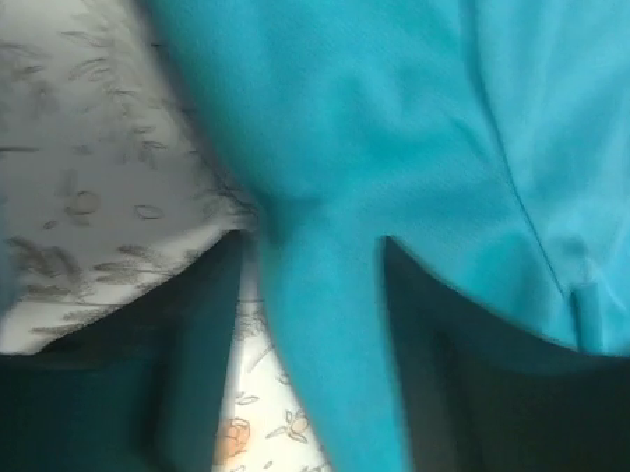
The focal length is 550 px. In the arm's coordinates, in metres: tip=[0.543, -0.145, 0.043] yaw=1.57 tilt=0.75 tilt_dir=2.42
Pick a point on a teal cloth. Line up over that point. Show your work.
Teal cloth: at (430, 39)
Spot straight below the gripper: (279, 223)
Gap right in the picture ~ 0.052 m
Gap up in the picture ~ 0.051 m
Picture right, in the arm's axes = (cos(yaw), sin(yaw)) = (cos(1.57), sin(1.57)) = (0.001, 1.000)
Picture up, in the arm's axes = (-sin(yaw), cos(yaw)) = (-1.000, 0.001)
Move = gap right * picture right + gap up * picture up = 0.052 * (0.001, 1.000) + 0.051 * (-1.000, 0.001) = (-0.051, 0.052) m
Target = tip + move = (0.543, -0.145) + (-0.051, 0.052) = (0.492, -0.093) m
Distance to move = sqrt((-0.051)**2 + 0.052**2) = 0.073 m
Lined up to begin with (within 0.02 m)? 0.073 >= 0.02, so no
